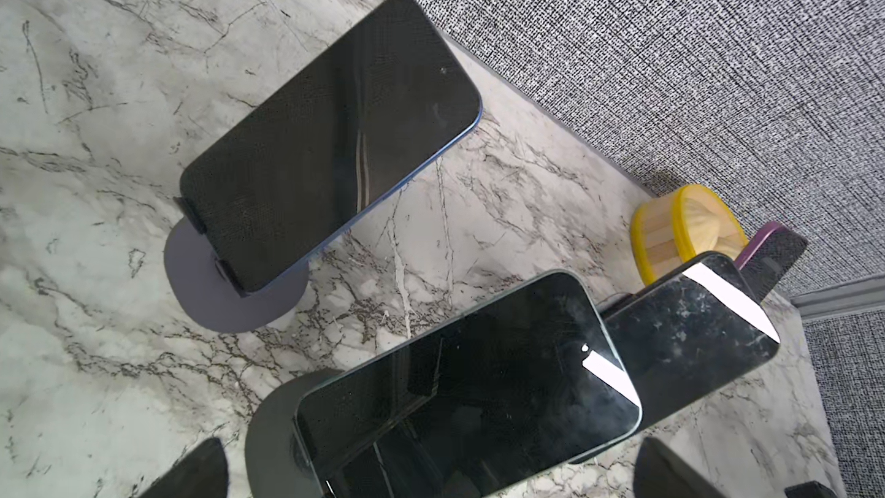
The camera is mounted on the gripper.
Estimate the distance from the camera to the blue-edged phone at (x=376, y=107). [cm] No need to be exact. 19
Give the depth of the dark grey stand at (x=229, y=312) relative to the camera. [cm] No need to be exact. 25
The length of the blue-edged phone at (x=376, y=107) is what? [cm] No need to be exact. 14
Tell me the width of the blue-edged phone at (x=376, y=107) in the real world. [cm] No need to be exact. 7
